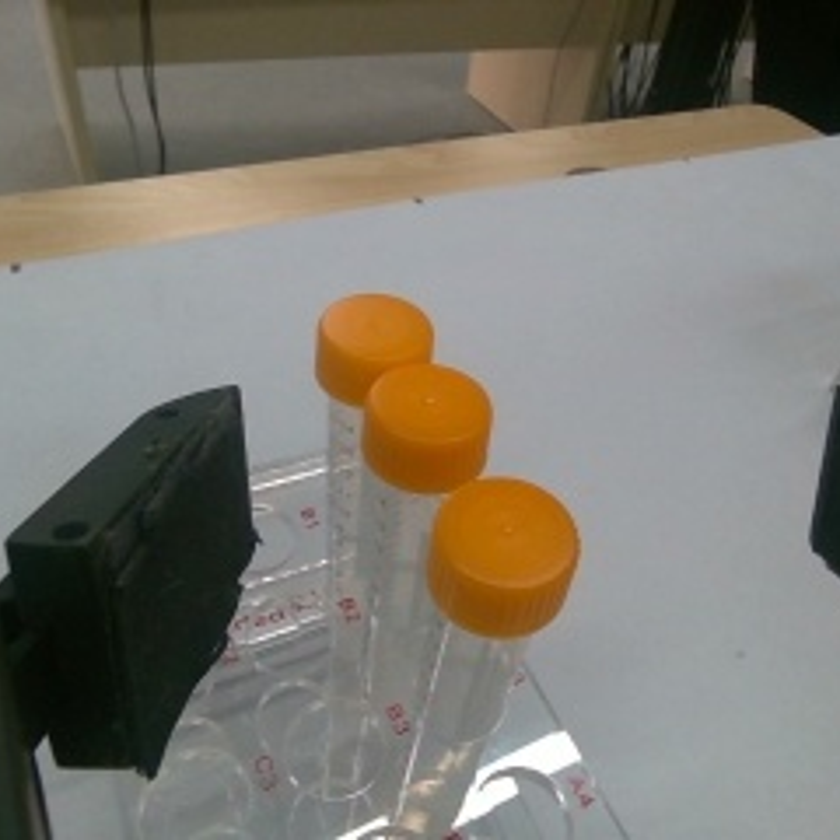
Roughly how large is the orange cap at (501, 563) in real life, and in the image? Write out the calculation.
Real size ≈ 2.2 cm
Endpoints: (487, 636), (518, 482)
Size in the image = √((518 − 487)² + (636 − 482)²) = 157 px
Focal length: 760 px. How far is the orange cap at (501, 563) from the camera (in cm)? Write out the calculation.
Distance = focal length × real size / size in the image = 760 × 2.2 / 157 = 10.6 cm
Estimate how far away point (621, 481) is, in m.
0.283
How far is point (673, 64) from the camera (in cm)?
144.2
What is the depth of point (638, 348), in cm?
34.4
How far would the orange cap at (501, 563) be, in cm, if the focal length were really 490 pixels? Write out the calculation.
Distance = focal length × real size / size in the image = 490 × 2.2 / 157 = 6.9 cm
